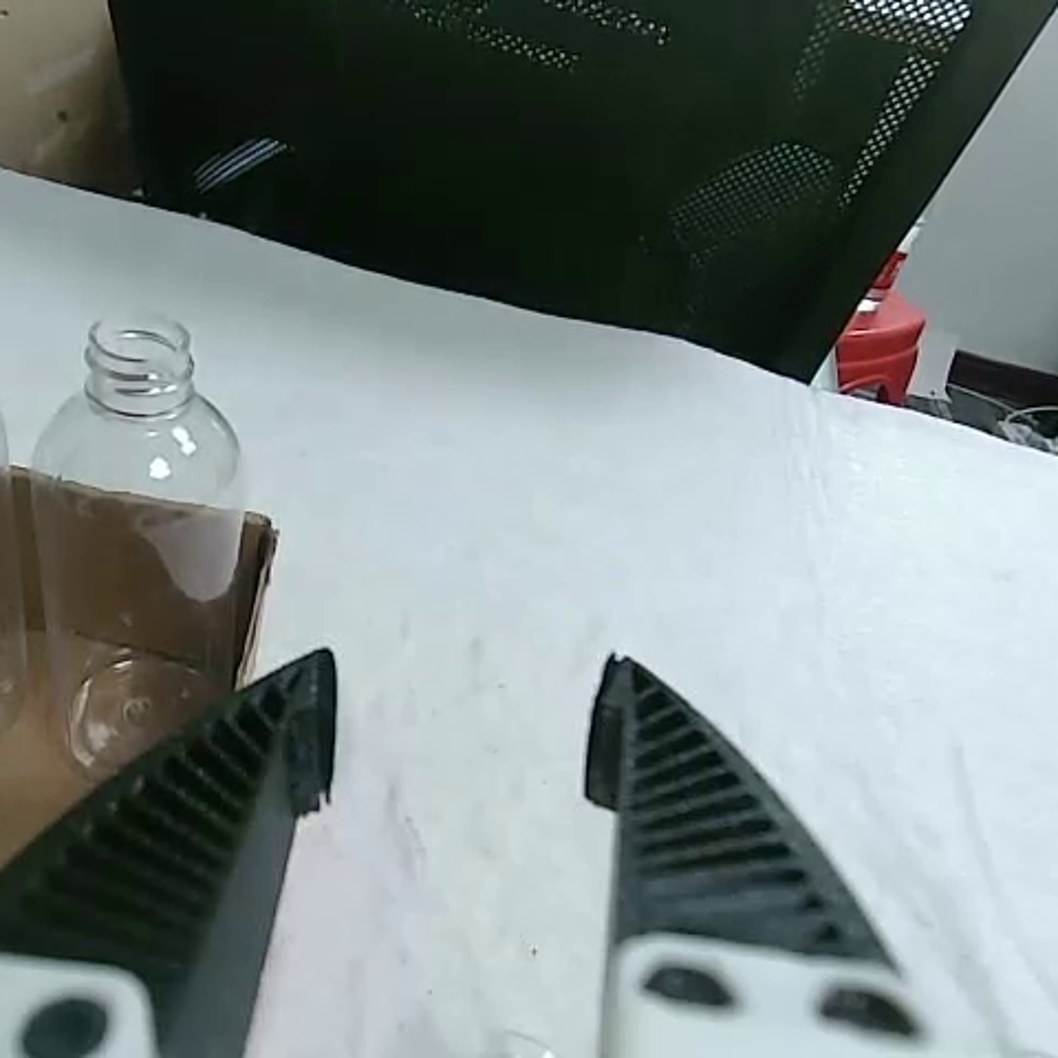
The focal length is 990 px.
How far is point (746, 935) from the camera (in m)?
0.086
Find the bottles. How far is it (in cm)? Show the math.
Pixel: (133, 541)
Endpoints: (38, 550), (238, 540)
Span in pixels = sqrt((238 - 38)**2 + (550 - 540)**2) = 200 px
Real span ~ 4.2 cm
Depth = focal length * real span / span in pixels = 990 * 4.2 / 200 = 20.8 cm
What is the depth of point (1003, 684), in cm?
31.2
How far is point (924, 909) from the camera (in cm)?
24.6
